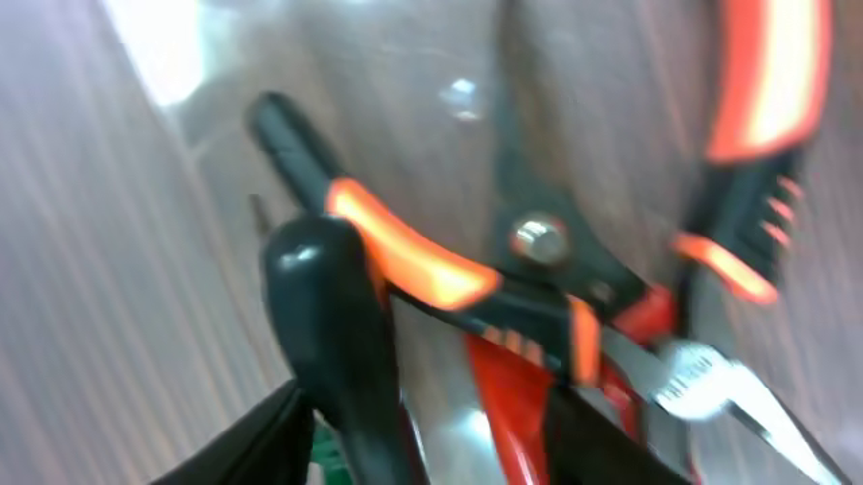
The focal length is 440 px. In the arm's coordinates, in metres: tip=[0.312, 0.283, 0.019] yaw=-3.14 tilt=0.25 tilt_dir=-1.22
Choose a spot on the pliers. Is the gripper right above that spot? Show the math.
Pliers: at (615, 342)
Where the gripper would land: (436, 343)
Offset right in the image: about 0.038 m
Offset up in the image: about 0.016 m
Image right, in the arm's axes = (cos(yaw), sin(yaw)) = (cos(-3.14), sin(-3.14)) = (-1.000, -0.002)
Image up, in the arm's axes = (-sin(yaw), cos(yaw)) = (0.002, -1.000)
Move = offset right * image right + offset up * image up = 0.038 * (-1.000, -0.002) + 0.016 * (0.002, -1.000) = (-0.038, -0.016) m
New position = tip + move = (0.312, 0.283) + (-0.038, -0.016) = (0.274, 0.267) m
Length of the move = sqrt((-0.038)^2 + (-0.016)^2) = 0.041 m
Lined up (within 0.02 m)? 0.041 >= 0.02, so no
